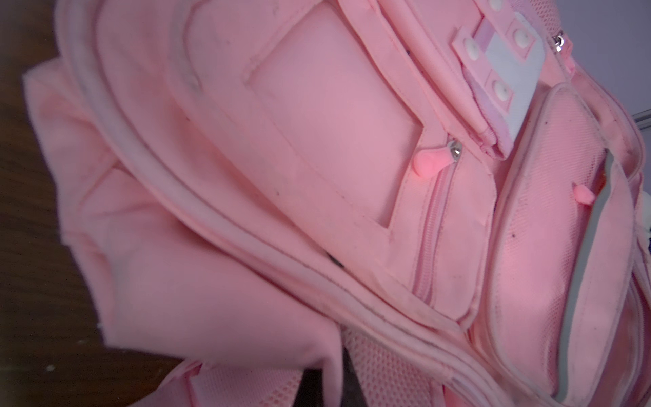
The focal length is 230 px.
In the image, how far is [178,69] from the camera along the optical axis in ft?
0.245

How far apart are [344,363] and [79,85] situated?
4.43 inches

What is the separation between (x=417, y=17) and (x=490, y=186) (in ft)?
0.321

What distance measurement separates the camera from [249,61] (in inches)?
3.41

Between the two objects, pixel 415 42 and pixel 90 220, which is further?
pixel 415 42

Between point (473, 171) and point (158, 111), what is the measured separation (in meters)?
0.149

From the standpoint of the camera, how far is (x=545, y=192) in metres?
0.153

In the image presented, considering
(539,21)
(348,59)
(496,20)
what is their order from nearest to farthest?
(348,59) → (496,20) → (539,21)

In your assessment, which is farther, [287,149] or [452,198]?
[452,198]

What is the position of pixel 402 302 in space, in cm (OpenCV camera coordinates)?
(3.4, 3.9, 9.9)

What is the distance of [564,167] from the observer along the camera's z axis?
165mm

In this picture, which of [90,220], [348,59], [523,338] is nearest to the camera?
[90,220]

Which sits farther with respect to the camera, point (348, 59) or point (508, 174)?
point (508, 174)

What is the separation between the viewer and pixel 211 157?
76 millimetres

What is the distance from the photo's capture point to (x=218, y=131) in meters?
0.075

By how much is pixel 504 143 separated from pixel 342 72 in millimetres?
110

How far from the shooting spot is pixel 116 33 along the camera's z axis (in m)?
0.071

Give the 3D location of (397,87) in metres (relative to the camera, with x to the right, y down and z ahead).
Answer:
(0.037, -0.057, 0.117)

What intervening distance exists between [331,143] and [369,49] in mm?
56

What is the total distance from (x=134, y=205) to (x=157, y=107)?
3.1cm

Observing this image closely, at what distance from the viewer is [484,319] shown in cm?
12.2

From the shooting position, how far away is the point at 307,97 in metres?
0.096

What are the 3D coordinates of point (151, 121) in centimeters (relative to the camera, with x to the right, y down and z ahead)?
(-5.5, -2.5, 7.2)
